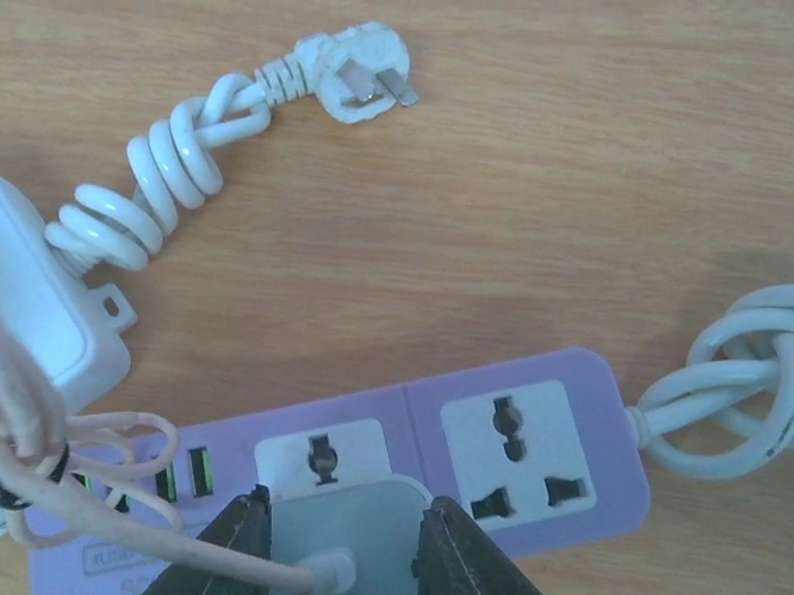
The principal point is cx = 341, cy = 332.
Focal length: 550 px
### In cm, how far is the plug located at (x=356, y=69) from the fingertips along x, y and z, given camera axes x forward, y left, z up? Positive values mean it lies in that axis's positive direction from the fingertips.
(8.3, -0.4, 11.9)

### Assuming the axes x forward, y left, z up, what is the location of the purple power strip in cm relative to the camera?
(13.5, 6.3, -6.2)

